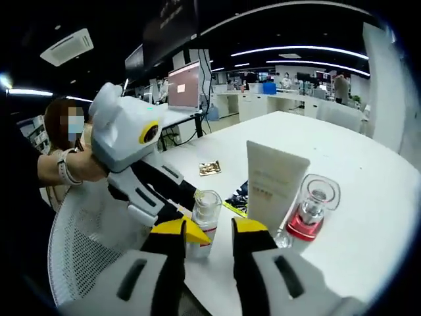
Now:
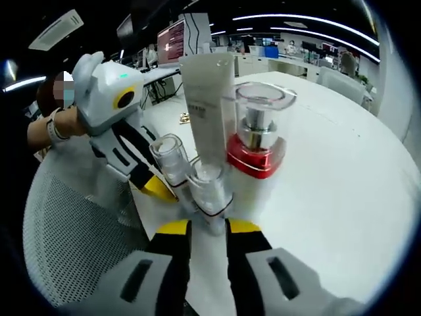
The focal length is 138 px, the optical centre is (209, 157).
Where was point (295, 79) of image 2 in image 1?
[297, 118]
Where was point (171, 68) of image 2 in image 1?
[183, 112]
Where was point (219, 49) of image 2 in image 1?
[219, 88]
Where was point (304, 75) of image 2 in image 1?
[301, 107]
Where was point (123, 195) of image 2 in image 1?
hidden
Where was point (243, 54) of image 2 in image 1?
[243, 92]
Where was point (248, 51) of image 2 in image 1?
[247, 89]
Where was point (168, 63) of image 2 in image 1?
[180, 106]
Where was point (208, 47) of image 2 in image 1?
[209, 85]
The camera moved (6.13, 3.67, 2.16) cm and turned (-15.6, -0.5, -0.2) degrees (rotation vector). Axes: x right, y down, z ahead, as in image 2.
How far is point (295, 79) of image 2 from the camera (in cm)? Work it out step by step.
Same point in image 1: (297, 118)
Lens distortion: too large to triangulate
Estimated depth ≈ 68.8 cm
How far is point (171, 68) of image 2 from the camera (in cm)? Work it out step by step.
Same point in image 1: (183, 112)
Lens distortion: too large to triangulate
Estimated depth ≈ 52.1 cm
